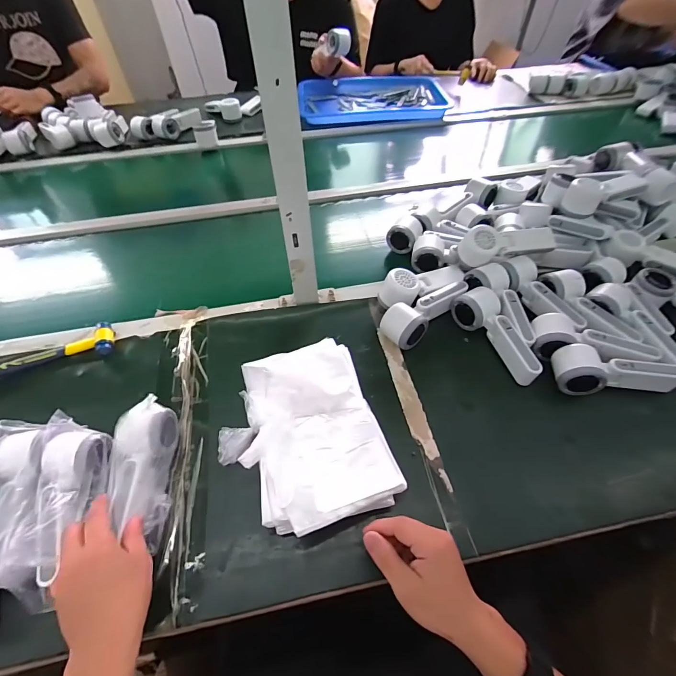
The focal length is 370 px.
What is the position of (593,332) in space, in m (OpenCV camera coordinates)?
(0.365, -0.008, 0.525)

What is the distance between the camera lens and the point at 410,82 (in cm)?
127.2

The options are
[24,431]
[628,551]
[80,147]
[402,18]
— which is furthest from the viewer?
[402,18]

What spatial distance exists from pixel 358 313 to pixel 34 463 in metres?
0.472

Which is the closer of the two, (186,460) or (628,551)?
(186,460)

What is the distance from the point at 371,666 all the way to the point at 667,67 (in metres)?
1.791

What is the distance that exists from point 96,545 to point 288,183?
1.428 ft

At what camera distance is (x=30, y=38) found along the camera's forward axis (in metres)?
1.187

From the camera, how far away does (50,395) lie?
1.774 feet

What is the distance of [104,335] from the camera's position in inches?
23.04

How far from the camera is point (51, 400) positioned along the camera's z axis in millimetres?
534

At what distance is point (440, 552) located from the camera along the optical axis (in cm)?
34.7

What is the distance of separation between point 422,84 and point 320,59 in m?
0.365

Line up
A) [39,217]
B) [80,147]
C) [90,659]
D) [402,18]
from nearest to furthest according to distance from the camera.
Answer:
[90,659], [80,147], [39,217], [402,18]

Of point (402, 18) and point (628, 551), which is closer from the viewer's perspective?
point (628, 551)

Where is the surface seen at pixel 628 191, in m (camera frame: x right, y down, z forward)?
(0.541, -0.272, 0.682)

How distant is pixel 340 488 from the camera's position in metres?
0.406

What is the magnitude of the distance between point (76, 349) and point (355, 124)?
971 mm

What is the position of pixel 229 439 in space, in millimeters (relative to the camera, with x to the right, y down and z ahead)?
(-141, 132, 476)

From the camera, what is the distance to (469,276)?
24.30 inches

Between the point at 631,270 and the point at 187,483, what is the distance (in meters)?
0.770

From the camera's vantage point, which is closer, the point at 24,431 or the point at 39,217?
the point at 24,431

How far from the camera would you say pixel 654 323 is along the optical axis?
52.8cm
